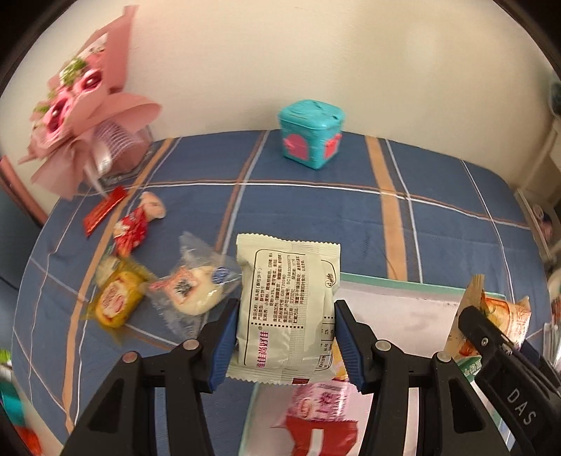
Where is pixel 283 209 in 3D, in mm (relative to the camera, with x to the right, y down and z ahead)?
(-1, -46, 273)

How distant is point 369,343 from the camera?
0.08m

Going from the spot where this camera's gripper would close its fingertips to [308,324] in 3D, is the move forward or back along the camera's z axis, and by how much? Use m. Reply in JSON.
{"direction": "back", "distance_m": 0.026}

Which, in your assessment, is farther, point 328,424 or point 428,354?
point 428,354

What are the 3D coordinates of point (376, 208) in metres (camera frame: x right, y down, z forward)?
(0.124, -0.051, 0.268)

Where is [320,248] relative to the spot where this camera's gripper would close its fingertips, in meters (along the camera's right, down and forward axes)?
(0.023, -0.033, 0.003)

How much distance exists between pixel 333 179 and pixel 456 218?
0.687 feet

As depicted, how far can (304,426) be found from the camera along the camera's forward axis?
122 millimetres

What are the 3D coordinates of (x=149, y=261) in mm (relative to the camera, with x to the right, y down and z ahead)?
(-181, 21, 248)

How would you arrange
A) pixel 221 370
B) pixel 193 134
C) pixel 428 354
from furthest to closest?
pixel 193 134 → pixel 428 354 → pixel 221 370

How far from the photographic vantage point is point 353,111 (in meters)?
0.33

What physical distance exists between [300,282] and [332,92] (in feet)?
1.19

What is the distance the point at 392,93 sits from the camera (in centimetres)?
28.1

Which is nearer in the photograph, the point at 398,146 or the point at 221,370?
the point at 221,370

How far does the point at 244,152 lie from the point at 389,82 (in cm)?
29.6

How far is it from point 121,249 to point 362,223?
0.31 m

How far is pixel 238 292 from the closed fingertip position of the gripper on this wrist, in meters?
0.11

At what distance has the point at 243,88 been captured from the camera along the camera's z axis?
0.32 m

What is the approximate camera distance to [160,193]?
311mm

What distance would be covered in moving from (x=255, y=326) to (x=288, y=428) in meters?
0.10

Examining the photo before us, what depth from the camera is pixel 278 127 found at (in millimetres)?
383

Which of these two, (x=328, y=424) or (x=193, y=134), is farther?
(x=193, y=134)

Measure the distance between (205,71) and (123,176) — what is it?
27.3cm

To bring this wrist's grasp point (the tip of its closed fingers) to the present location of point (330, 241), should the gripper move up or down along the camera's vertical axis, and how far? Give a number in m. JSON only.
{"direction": "up", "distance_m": 0.039}

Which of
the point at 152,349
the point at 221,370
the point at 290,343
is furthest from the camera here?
the point at 152,349

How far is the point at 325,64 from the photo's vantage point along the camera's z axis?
10.34 inches

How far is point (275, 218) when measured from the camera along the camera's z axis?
0.27m
